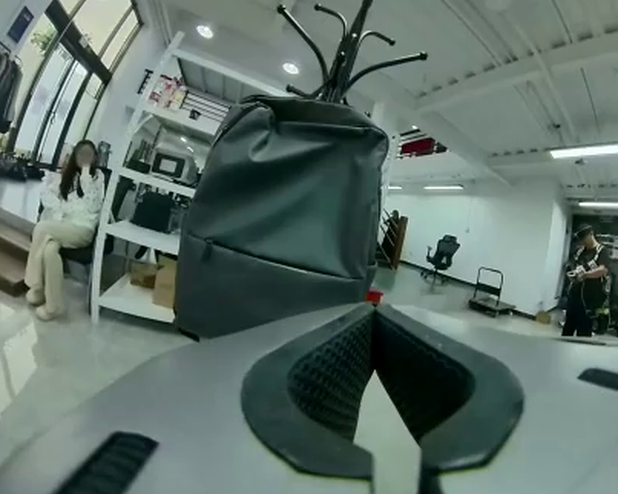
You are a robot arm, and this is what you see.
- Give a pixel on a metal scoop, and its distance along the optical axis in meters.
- I don't see the metal scoop anywhere in the frame.
- How much more distant from the viewpoint is pixel (450, 131) than pixel (548, 75)? Give it in meters. Use a full sentence.
- Relative to the camera, pixel (450, 131) is deeper than pixel (548, 75) by 1.76m.
- Where in the image can you see a backpack?
- (284, 214)
- Measure how far pixel (462, 134) and pixel (445, 91) are from each other. Give it in meters. Use a full sentence.
- distance from pixel (462, 134) to pixel (445, 91) is roughly 1.16m
